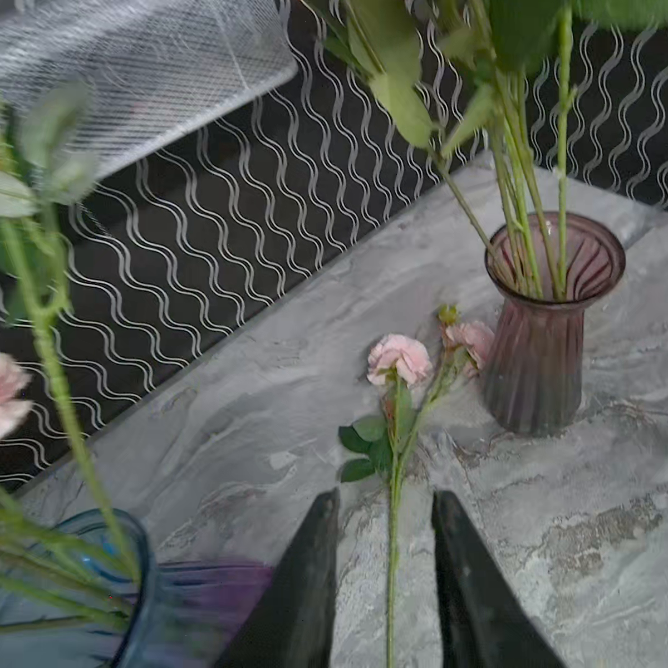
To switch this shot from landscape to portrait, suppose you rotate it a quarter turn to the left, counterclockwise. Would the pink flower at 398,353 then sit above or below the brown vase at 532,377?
Below
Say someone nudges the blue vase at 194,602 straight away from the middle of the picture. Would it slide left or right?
Left
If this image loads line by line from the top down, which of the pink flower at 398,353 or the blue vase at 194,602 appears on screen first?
The pink flower
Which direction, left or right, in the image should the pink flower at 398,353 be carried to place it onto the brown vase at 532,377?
Right
